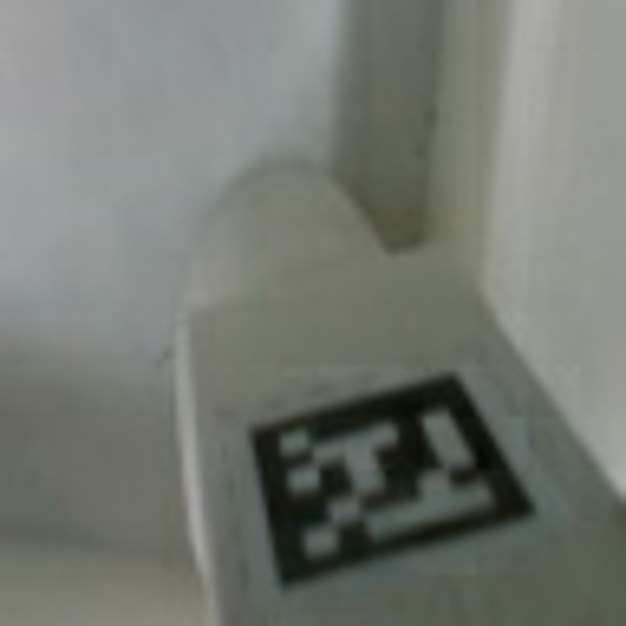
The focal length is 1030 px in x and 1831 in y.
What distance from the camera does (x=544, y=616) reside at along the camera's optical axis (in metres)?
0.07

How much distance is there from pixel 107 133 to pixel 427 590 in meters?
0.08

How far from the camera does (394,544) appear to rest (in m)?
0.08

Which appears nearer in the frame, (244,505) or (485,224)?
(244,505)

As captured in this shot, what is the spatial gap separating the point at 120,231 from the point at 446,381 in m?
0.06

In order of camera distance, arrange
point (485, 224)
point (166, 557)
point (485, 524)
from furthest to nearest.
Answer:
point (166, 557), point (485, 224), point (485, 524)

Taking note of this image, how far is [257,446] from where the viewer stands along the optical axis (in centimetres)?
9.4

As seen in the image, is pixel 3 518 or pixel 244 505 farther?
pixel 3 518

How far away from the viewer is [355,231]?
0.468 ft

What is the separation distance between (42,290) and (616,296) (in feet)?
0.25

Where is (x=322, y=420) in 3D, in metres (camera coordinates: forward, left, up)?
(0.095, -0.001, -0.006)

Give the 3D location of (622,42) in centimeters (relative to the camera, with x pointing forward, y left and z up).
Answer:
(12.9, -3.9, 1.9)

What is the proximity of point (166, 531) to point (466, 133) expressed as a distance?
5.4 cm

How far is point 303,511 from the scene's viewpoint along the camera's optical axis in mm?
85

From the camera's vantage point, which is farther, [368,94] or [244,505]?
[368,94]

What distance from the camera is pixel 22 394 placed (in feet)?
0.47

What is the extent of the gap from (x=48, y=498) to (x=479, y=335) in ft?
0.23

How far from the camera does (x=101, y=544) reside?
0.489ft

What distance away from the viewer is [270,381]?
10.2 centimetres

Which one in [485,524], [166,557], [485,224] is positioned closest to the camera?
[485,524]

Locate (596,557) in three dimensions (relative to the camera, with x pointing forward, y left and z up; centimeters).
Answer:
(7.5, -2.0, -1.0)

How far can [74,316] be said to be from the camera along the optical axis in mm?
144
